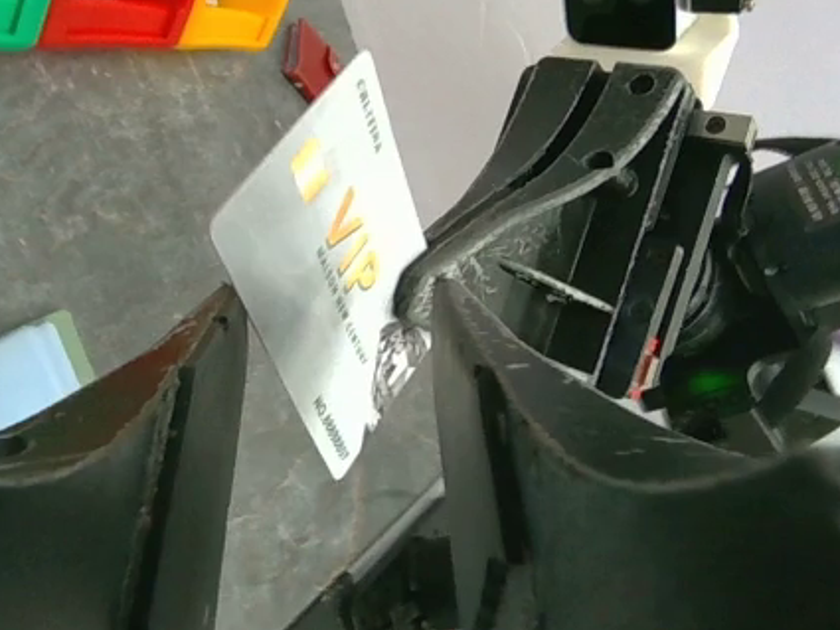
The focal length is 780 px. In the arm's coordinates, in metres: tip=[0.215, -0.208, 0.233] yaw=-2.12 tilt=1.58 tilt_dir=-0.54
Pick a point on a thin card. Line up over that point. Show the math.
Thin card: pixel (317, 239)
Spot straight below the gripper: (294, 321)
Gap right in the image: about -0.005 m (measured parallel to the ground, though from here the point appears right of the landing spot)
Gap up in the image: about 0.014 m
Image right, in the arm's axes = (cos(yaw), sin(yaw)) = (cos(-2.12), sin(-2.12)) = (-0.522, -0.853)
Image up, in the arm's axes = (-sin(yaw), cos(yaw)) = (0.853, -0.522)
Move = gap right * image right + gap up * image up = -0.005 * (-0.522, -0.853) + 0.014 * (0.853, -0.522) = (0.015, -0.003) m
New position = tip + move = (0.215, -0.208) + (0.015, -0.003) = (0.230, -0.211) m
Length of the move = sqrt(0.015^2 + (-0.003)^2) = 0.015 m
Lined up already (within 0.02 m)? 0.015 < 0.02, so yes
